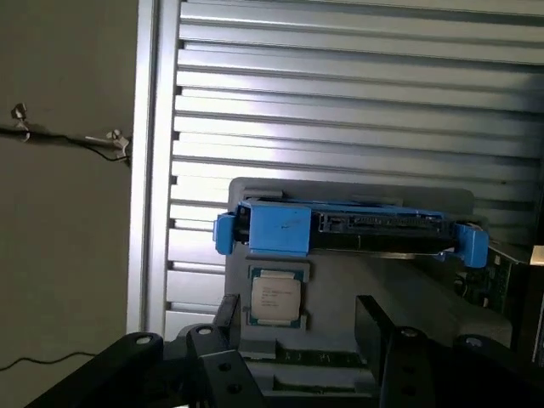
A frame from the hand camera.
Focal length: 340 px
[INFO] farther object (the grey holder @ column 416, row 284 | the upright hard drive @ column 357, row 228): grey holder
